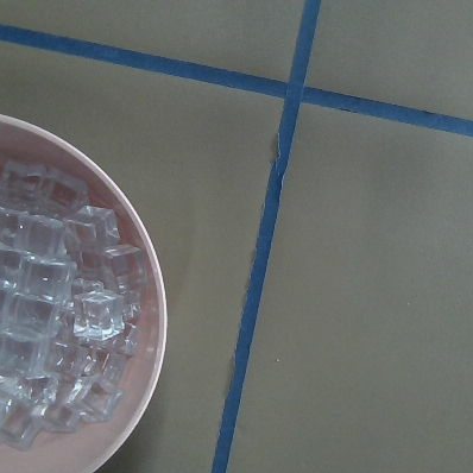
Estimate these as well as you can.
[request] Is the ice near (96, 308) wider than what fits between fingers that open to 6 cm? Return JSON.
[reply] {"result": false}
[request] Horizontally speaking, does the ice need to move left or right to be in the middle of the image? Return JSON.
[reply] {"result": "right"}
